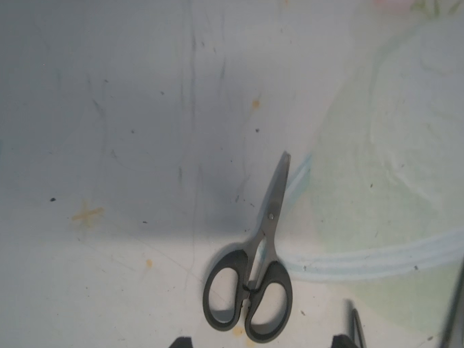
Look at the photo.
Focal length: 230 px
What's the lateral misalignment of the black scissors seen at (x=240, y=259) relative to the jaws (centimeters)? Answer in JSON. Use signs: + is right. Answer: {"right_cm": -1.4}
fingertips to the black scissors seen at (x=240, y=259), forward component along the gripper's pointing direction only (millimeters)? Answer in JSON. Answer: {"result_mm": 60}
